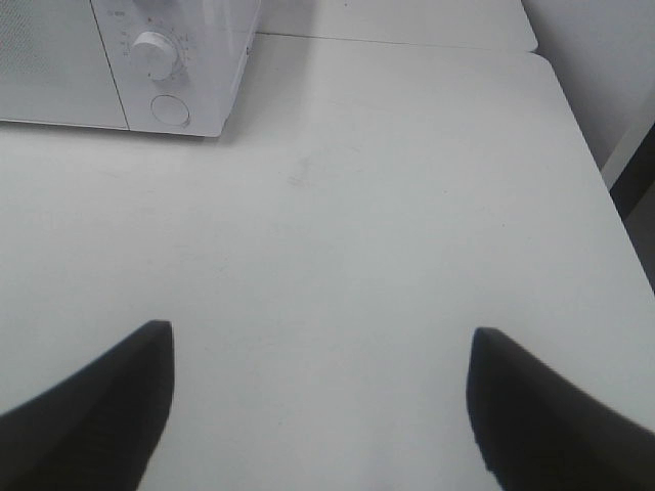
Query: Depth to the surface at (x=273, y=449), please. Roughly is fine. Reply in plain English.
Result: The estimated depth of the surface at (x=273, y=449) from the camera is 331 millimetres.
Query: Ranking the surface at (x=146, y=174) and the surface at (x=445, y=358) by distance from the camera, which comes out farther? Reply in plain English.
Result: Of the two, the surface at (x=146, y=174) and the surface at (x=445, y=358), the farther is the surface at (x=146, y=174).
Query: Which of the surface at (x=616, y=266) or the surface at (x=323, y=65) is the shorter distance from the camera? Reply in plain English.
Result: Of the surface at (x=616, y=266) and the surface at (x=323, y=65), the shallower in depth is the surface at (x=616, y=266).
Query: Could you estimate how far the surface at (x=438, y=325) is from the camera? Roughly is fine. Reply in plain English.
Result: The camera is separated from the surface at (x=438, y=325) by 396 millimetres.
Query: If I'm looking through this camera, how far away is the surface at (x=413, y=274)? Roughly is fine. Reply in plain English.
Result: Looking through the camera, the surface at (x=413, y=274) is about 428 millimetres away.
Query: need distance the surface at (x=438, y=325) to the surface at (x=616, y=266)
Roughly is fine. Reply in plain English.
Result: Between the surface at (x=438, y=325) and the surface at (x=616, y=266), the distance is 175 millimetres.
